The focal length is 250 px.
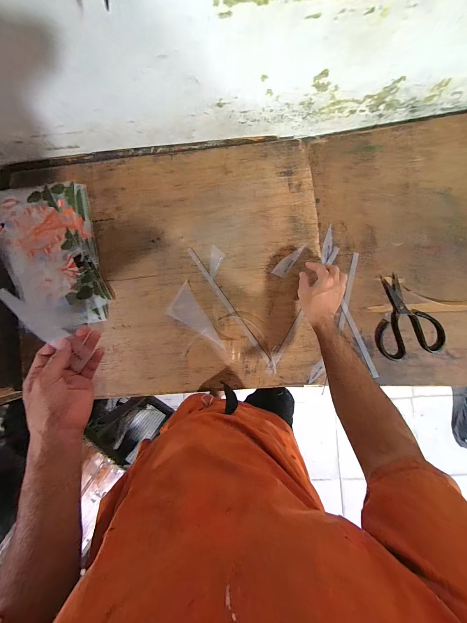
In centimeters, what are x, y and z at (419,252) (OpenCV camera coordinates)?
(42.3, -13.4, 57.2)

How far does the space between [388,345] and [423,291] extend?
0.143 m

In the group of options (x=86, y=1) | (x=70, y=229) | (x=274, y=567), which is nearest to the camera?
(x=274, y=567)

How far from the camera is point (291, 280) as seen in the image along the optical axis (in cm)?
61.6

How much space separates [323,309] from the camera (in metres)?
0.485

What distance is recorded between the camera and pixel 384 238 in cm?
58.7

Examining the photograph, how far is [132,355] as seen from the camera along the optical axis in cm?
63.5

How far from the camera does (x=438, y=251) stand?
56.5 centimetres

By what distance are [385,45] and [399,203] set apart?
0.931 feet

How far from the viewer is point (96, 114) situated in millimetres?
576

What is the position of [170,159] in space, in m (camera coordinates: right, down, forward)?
(-0.162, -0.390, 0.644)

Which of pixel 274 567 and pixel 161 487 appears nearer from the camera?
pixel 274 567

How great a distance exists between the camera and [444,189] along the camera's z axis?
568 mm

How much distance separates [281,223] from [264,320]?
0.789 feet

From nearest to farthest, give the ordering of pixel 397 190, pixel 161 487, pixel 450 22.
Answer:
pixel 161 487, pixel 450 22, pixel 397 190

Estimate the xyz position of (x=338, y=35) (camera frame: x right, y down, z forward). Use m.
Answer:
(0.177, -0.467, 0.426)

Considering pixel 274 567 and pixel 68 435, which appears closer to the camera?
pixel 274 567

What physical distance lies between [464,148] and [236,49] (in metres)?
0.534

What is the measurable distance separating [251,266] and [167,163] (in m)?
0.341

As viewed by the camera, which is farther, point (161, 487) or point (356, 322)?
point (356, 322)

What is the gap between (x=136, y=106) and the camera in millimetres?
562

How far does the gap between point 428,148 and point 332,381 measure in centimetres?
58.6

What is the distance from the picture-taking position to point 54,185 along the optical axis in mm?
662
